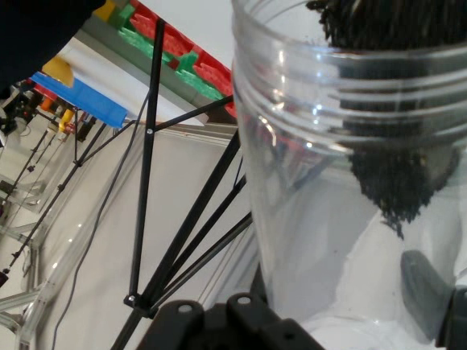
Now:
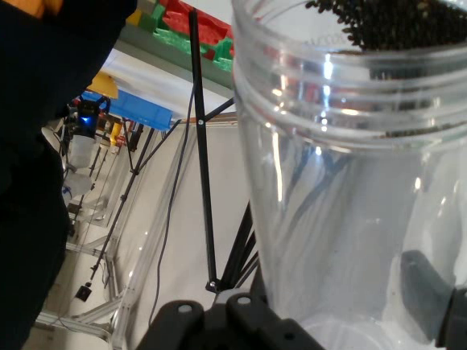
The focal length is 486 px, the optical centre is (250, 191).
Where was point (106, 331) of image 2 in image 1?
[16, 322]
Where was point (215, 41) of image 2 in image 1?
[180, 53]
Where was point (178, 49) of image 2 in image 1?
[141, 52]
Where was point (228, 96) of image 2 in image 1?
[185, 109]
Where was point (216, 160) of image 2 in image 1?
[164, 167]
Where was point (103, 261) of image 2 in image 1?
[27, 248]
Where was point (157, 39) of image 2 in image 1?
[122, 37]
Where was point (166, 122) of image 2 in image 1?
[119, 120]
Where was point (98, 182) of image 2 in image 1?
[39, 165]
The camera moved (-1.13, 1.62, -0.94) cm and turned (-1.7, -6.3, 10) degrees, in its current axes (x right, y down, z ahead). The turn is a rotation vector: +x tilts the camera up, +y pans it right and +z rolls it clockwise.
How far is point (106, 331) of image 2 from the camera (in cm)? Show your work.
In image 1: (16, 322)
Lens distortion: small
With the camera's turn undone = (16, 322) rotated by (1.7, 6.3, -10) degrees = (103, 334)
Parallax in x = 103 - 106 = -3 px, too small to triangulate
Depth by eye ≈ 353.1 cm
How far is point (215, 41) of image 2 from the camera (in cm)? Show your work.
In image 1: (180, 53)
Lens distortion: small
With the camera's turn undone = (180, 53) rotated by (1.7, 6.3, -10) degrees = (209, 49)
Parallax in y = 49 - 41 = 8 px, too small to triangulate
Depth by eye ≈ 92.3 cm
